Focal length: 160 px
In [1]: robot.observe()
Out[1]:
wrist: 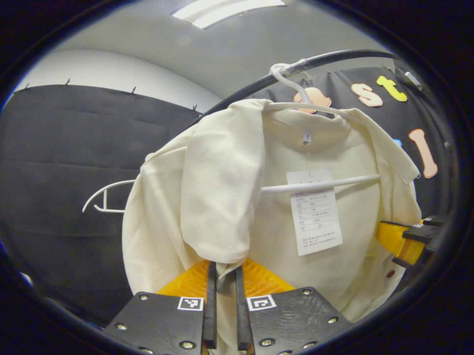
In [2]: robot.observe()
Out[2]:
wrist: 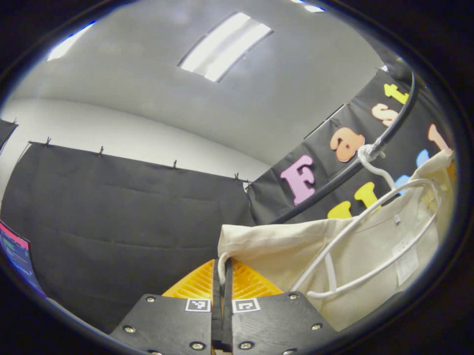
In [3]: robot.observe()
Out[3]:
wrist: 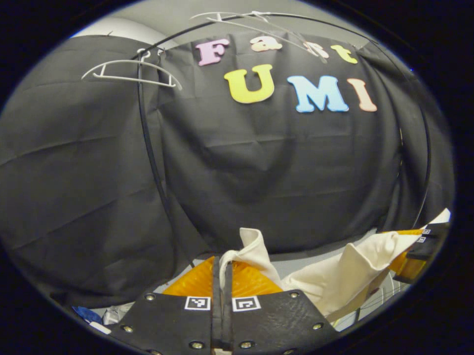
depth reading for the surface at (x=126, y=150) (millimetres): 699
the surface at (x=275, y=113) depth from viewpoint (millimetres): 767
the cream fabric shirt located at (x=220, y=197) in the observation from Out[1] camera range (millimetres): 107
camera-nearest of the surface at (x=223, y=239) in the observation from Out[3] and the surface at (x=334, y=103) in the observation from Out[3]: surface at (x=334, y=103) in the observation from Out[3]
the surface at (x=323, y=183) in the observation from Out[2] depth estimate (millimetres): 860
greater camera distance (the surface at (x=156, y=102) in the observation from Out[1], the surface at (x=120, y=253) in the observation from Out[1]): surface at (x=156, y=102) in the observation from Out[1]
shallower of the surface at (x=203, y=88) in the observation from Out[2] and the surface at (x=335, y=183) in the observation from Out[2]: surface at (x=335, y=183) in the observation from Out[2]
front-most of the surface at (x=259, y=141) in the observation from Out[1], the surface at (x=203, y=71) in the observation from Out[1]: surface at (x=259, y=141) in the observation from Out[1]
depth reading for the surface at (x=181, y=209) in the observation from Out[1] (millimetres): 114
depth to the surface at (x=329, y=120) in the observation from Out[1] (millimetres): 150
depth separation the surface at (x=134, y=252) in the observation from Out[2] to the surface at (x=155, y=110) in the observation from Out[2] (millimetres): 1053
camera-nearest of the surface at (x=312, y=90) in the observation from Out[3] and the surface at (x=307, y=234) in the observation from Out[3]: surface at (x=312, y=90) in the observation from Out[3]
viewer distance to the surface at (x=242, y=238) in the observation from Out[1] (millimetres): 99
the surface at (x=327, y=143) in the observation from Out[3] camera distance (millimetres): 738
